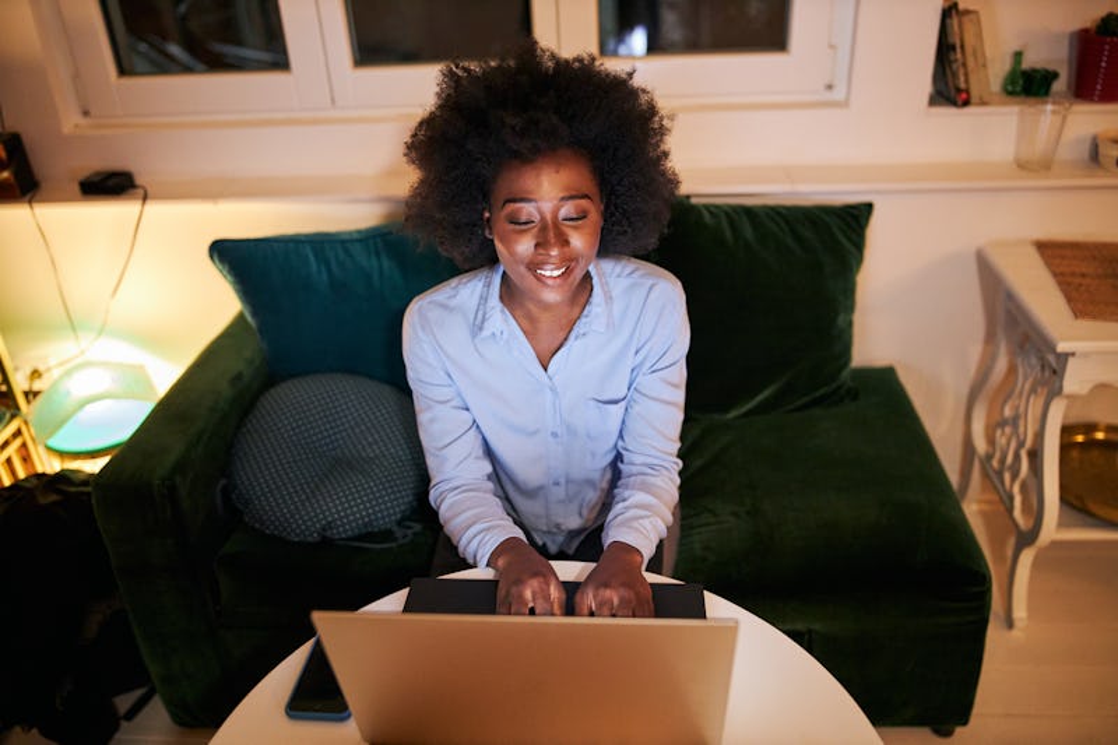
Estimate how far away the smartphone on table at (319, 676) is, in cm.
107.8
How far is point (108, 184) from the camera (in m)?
2.160
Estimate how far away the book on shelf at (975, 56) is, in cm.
205.7
